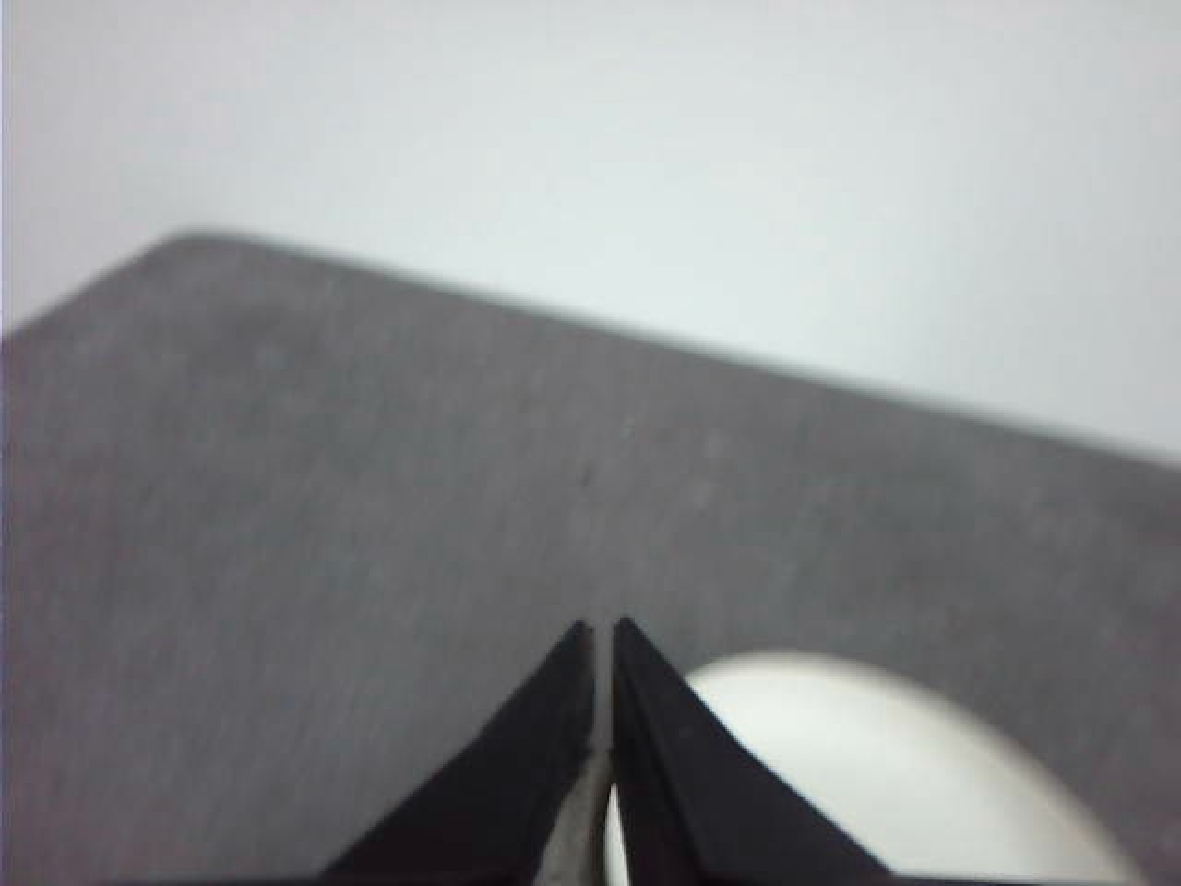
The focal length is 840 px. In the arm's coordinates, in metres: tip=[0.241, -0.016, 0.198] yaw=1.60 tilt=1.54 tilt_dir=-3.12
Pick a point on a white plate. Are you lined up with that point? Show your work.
White plate: at (868, 778)
Going straight down, the gripper lands: below the image
Error right in the image ≈ 0.157 m
Error up in the image ≈ 0.178 m
Image right, in the arm's axes = (cos(yaw), sin(yaw)) = (cos(1.60), sin(1.60)) = (-0.029, 1.000)
Image up, in the arm's axes = (-sin(yaw), cos(yaw)) = (-1.000, -0.029)
Move = error right × image right + error up × image up = 0.157 × (-0.029, 1.000) + 0.178 × (-1.000, -0.029) = (-0.183, 0.152) m
Goal = tip + move = (0.241, -0.016) + (-0.183, 0.152) = (0.058, 0.136) m
Length of the move = √((-0.183)² + 0.152²) = 0.238 m
Lined up (within 0.02 m)? 0.238 ≥ 0.02, so no
